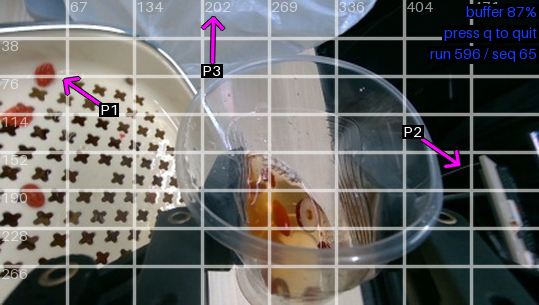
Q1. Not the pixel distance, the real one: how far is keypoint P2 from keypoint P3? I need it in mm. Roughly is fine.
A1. ~1995 millimeters

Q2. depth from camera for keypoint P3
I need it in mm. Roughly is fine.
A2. Its depth is about 179 millimeters.

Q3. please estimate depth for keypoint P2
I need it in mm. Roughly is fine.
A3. It's roughly 1737 millimeters from the lens.

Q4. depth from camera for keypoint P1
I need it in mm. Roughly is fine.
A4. Somewhere near 148 millimeters.

